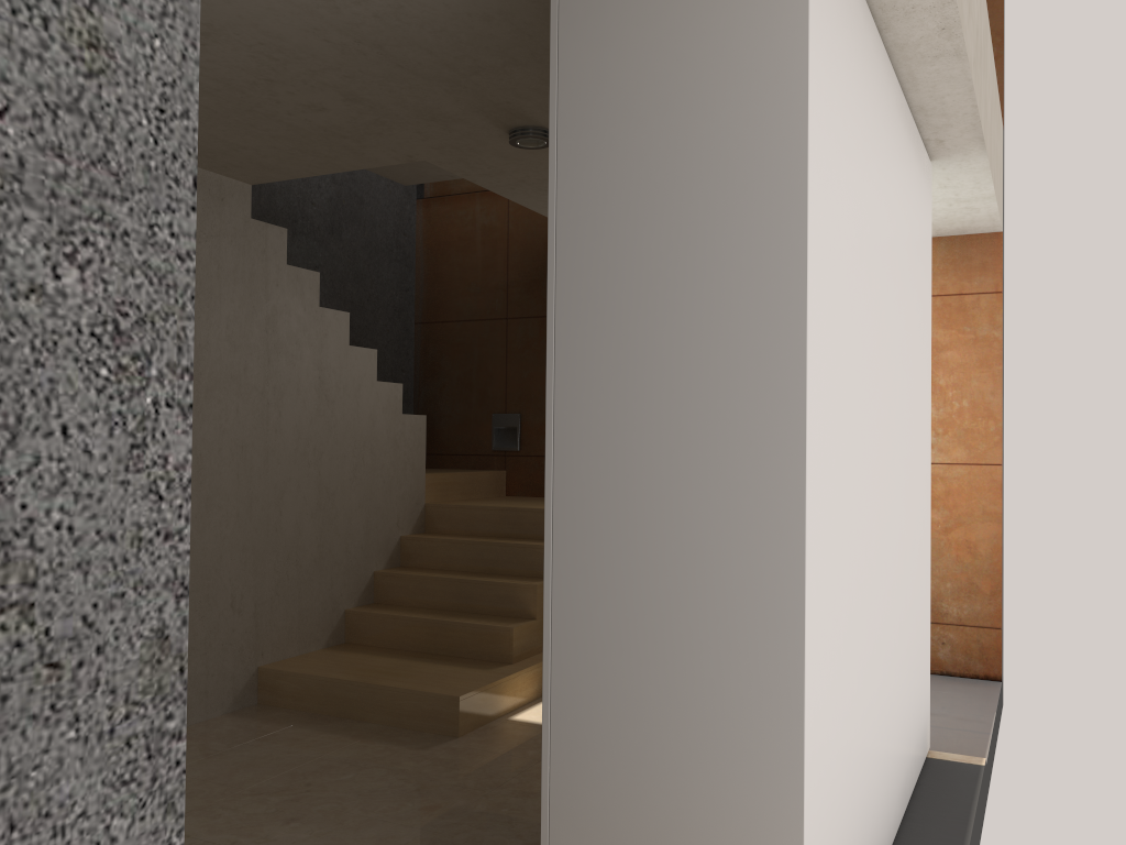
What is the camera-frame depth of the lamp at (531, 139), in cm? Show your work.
Opposite edges: (508, 138), (548, 138)
True size across the view ~ 15.7 cm
Size in the image = 548 - 508 = 40 px
Focal length ~ 980 px
Distance from the camera = focal length * true size / size in the image = 980 * 15.7 / 40 = 384.6 cm
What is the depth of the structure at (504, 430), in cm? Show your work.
Opposite edges: (506, 413), (506, 451)
True size across the view ~ 26.9 cm
Size in the image = 451 - 413 = 38 px
Distance from the camera = focal length * true size / size in the image = 980 * 26.9 / 38 = 693.7 cm
